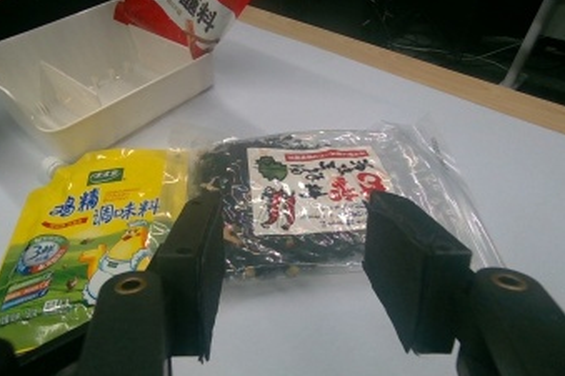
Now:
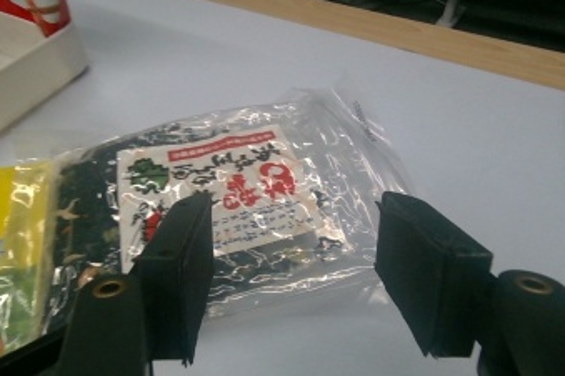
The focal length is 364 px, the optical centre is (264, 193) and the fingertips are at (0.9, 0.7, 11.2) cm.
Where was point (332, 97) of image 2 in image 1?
[413, 132]
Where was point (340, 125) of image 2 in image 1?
[420, 154]
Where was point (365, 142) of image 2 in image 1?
[441, 169]
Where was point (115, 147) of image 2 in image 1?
[244, 145]
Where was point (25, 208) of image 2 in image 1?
[174, 179]
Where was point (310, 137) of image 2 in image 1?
[397, 159]
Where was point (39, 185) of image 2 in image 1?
[183, 165]
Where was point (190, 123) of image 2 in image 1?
[300, 136]
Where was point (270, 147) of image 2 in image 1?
[365, 161]
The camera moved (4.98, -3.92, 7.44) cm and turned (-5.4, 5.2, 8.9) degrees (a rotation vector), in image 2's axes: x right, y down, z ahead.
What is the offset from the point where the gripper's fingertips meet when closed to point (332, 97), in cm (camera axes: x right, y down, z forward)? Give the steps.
Same point in image 1: (413, 132)
Lens distortion: small
Without the rotation = (413, 132) rotated by (5.4, -5.2, -8.9) degrees = (365, 79)
Parallax in x = 365 − 332 = 33 px
Pixels from centre = 365 − 264 = 101 px
Depth = (focal length × move right − pixels from centre × move ahead) / parallax = (364 × 4.98 − 101 × 7.44) / 33 = (1812.72 − 751.44) / 33 = 1061.28 / 33 = 32.2 cm
Right of the camera = (x − centre x) × depth / focal length = (332 − 264) × 32.2 / 364 = 6.0 cm
Down from the camera = (y − centre y) × depth / focal length = (97 − 193) × 32.2 / 364 = -8.5 cm
From the fingertips = (right, down, depth) − fingertips = (6.0, -8.5, 32.2) − (0.9, 0.7, 11.2) = (5.1, -9.2, 21.0) cm
Would the fingertips close on that exact spot? no
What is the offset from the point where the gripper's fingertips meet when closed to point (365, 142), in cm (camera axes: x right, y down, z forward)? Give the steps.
Same point in image 1: (441, 169)
Lens distortion: small
Without the rotation = (441, 169) rotated by (5.4, -5.2, -8.9) degrees = (396, 112)
Parallax in x = 396 − 365 = 31 px
Pixels from centre = 396 − 264 = 132 px
Depth = (focal length × move right − pixels from centre × move ahead) / parallax = (364 × 4.98 − 132 × 7.44) / 31 = (1812.72 − 982.08) / 31 = 830.64 / 31 = 26.8 cm
Right of the camera = (x − centre x) × depth / focal length = (365 − 264) × 26.8 / 364 = 7.4 cm
Down from the camera = (y − centre y) × depth / focal length = (142 − 193) × 26.8 / 364 = -3.8 cm
From the fingertips = (right, down, depth) − fingertips = (7.4, -3.8, 26.8) − (0.9, 0.7, 11.2) = (6.5, -4.5, 15.6) cm
Would the fingertips close on that exact spot? no
